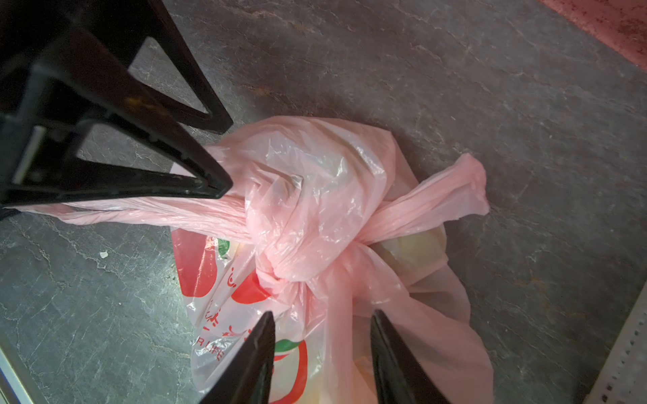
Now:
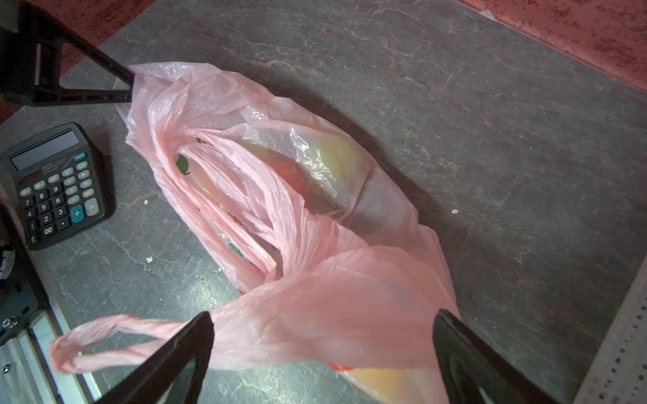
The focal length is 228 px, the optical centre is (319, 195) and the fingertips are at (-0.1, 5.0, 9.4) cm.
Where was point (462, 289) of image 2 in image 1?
[474, 290]
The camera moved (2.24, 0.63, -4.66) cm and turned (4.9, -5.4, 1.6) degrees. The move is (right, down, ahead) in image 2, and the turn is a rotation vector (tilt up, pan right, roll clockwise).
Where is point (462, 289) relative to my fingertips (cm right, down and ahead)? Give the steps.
Match in image 1: (474, 290)
Lens distortion: small
With the camera's turn undone = (474, 290) rotated by (-4.9, 5.4, -1.6) degrees = (519, 317)
Disparity in x = 519 - 462 = 57 px
Pixels from centre = 519 - 319 = 200 px
Depth = (focal length * move right - pixels from centre * move ahead) / disparity = (228 * 2.24 - 200 * (-4.66)) / 57 = (510.72 - (-932)) / 57 = 1442.72 / 57 = 25.3 cm
Right of the camera: about 15.9 cm
Down from the camera: about 9.8 cm
From the fingertips = (right, down, depth) - fingertips = (15.9, 9.8, 25.3) - (-0.1, 5.0, 9.4) = (16.0, 4.8, 15.9) cm
Would the fingertips close on that exact spot? no
